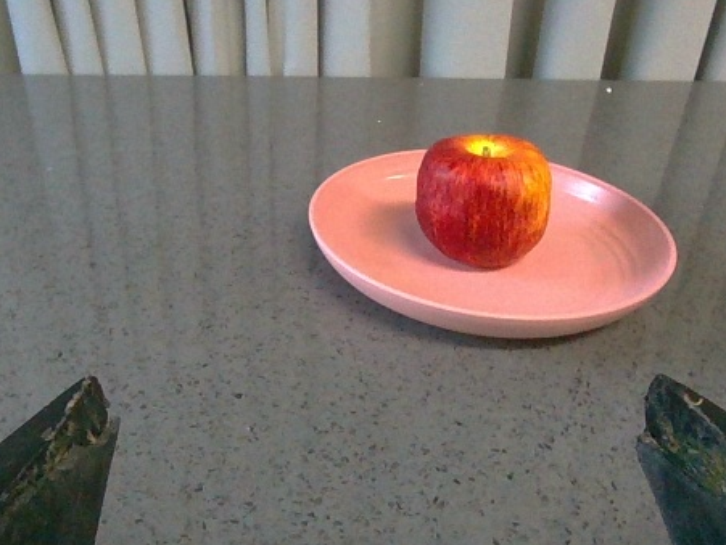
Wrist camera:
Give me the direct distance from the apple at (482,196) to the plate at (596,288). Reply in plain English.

Measured in 3D, the distance from the apple at (482,196) to the plate at (596,288) is 8cm.

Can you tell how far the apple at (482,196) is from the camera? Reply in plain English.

The estimated depth of the apple at (482,196) from the camera is 32cm.

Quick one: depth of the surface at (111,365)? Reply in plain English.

The distance from the camera to the surface at (111,365) comes out to 28cm.

